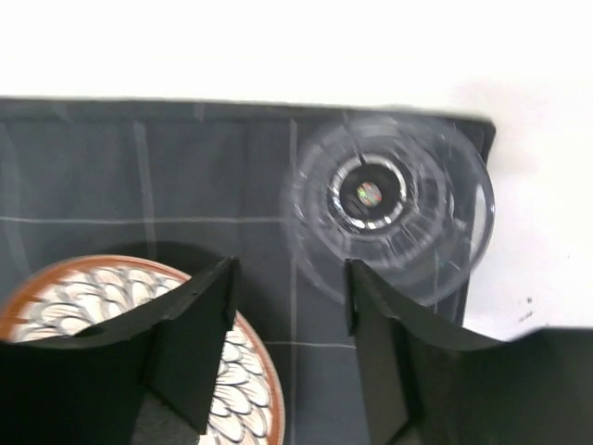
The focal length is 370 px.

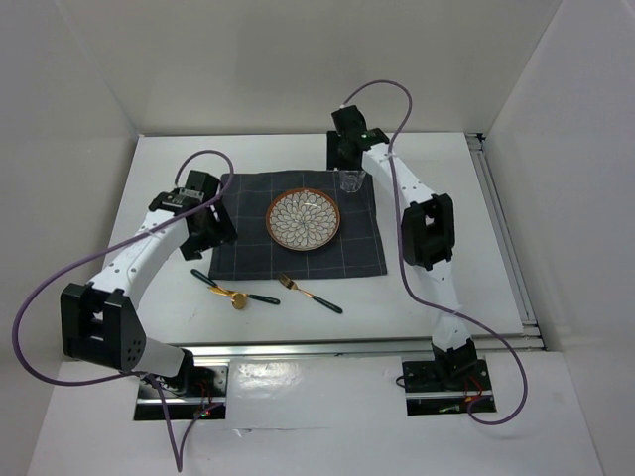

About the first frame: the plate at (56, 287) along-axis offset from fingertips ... 3.6 cm
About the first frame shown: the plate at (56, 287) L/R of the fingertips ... Left
